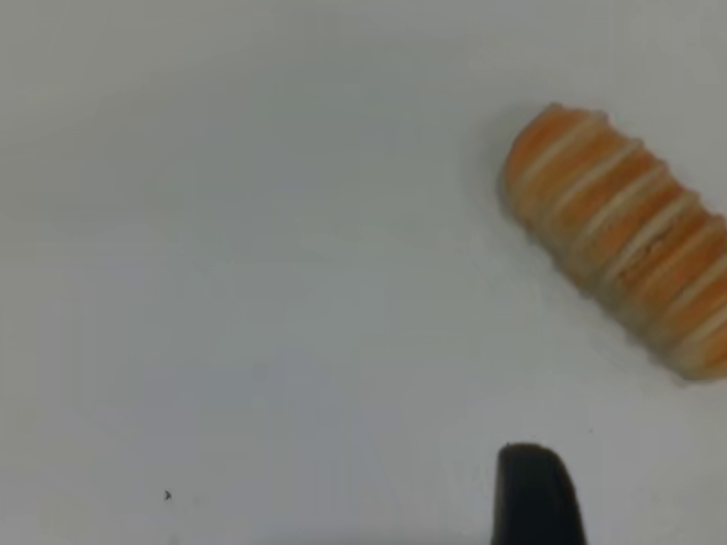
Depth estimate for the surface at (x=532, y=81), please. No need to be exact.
I'd say 521 mm.
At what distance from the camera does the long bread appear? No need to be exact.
It's 447 mm away.
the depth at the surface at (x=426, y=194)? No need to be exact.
Roughly 504 mm from the viewpoint.
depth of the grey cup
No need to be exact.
I don't see a grey cup.
